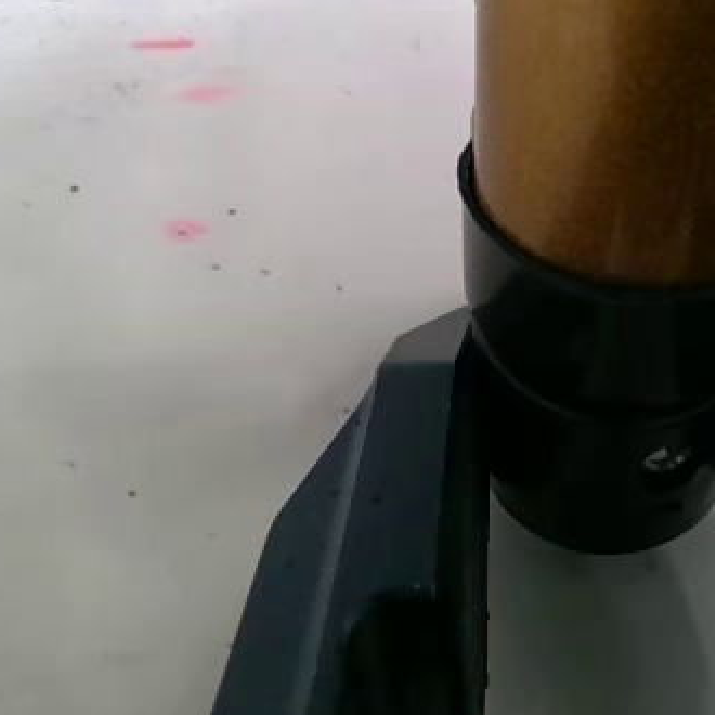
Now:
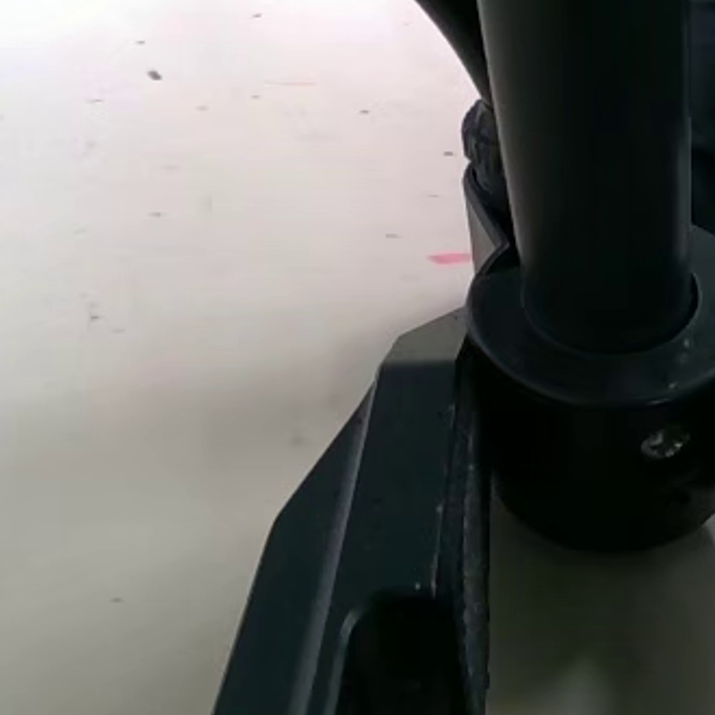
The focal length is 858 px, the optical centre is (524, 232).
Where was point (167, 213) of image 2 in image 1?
out of view
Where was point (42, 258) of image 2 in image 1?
out of view
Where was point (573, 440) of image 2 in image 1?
on the gripper
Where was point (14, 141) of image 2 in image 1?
out of view
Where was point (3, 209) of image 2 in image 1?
out of view
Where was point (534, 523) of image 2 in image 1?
on the gripper
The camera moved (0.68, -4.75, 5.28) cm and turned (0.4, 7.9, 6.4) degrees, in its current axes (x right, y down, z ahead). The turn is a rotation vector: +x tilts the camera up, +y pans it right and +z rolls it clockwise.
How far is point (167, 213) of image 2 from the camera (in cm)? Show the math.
In image 1: out of view, so can't triangulate
Depth by eye ≈ 13.1 cm
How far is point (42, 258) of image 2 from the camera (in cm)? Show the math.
In image 1: out of view, so can't triangulate
Depth by eye ≈ 12.2 cm
